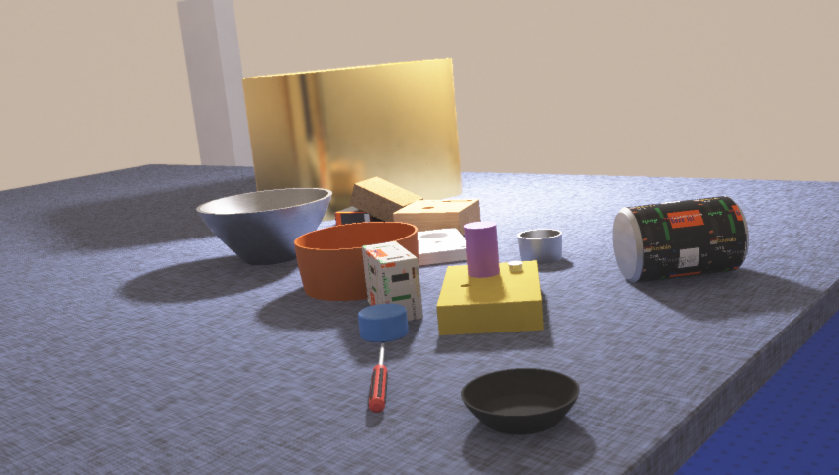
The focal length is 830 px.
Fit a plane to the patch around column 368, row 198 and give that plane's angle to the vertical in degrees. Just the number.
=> 0
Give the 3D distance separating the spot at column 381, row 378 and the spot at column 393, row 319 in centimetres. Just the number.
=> 11.2
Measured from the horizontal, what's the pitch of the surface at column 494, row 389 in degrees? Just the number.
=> 54
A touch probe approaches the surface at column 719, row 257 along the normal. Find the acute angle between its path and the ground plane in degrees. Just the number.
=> 23
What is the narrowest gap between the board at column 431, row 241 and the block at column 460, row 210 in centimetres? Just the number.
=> 0.4
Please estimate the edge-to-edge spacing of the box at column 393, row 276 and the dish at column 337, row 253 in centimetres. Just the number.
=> 0.6
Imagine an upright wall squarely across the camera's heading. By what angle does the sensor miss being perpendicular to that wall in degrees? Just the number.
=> 78
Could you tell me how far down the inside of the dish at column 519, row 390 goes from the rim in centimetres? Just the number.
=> 1.4
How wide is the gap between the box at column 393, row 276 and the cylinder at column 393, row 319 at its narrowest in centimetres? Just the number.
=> 0.4
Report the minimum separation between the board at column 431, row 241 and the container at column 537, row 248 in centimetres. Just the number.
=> 5.6
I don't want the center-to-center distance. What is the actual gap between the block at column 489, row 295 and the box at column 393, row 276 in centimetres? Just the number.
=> 1.8
